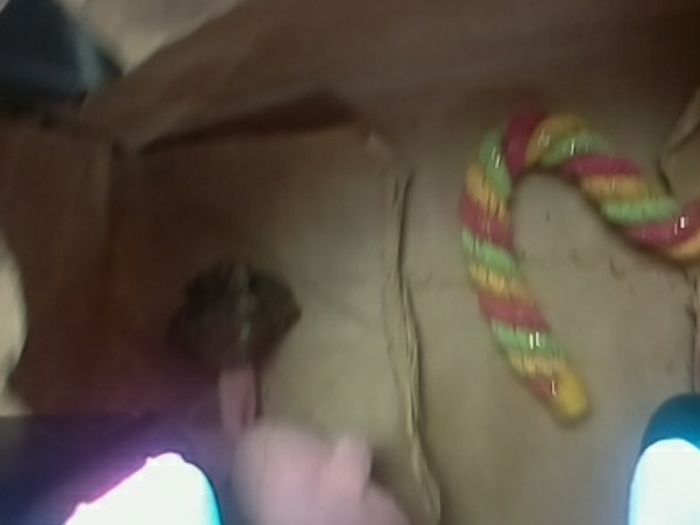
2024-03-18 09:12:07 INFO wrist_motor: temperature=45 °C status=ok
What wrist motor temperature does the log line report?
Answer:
The log line reports a wrist motor temperature of 45 °C.
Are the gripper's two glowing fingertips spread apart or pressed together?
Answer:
Spread apart (open)
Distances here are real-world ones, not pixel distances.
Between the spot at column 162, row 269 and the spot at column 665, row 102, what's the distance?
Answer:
approximately 19.2 cm
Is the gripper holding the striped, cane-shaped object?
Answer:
No, it isn't
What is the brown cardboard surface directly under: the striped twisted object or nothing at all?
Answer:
The striped twisted object
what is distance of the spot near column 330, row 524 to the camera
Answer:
approximately 16.4 cm
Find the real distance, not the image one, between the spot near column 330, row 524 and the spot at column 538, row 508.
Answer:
approximately 8.1 cm
